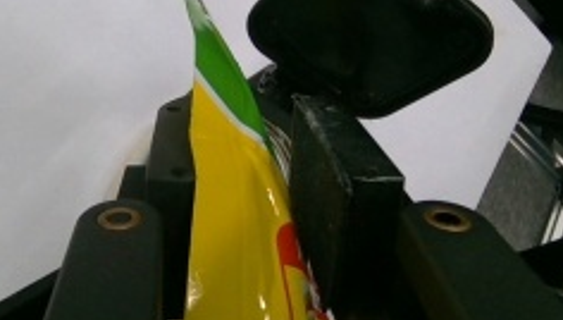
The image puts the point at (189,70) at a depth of 30.0 cm.
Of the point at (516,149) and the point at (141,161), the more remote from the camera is the point at (516,149).
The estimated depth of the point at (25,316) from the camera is 6.7 cm.
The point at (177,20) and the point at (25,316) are 26.0 cm apart.
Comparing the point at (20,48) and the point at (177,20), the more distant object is the point at (177,20).
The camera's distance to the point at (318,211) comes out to 9.1 cm.
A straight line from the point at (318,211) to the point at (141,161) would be 20.1 cm long.
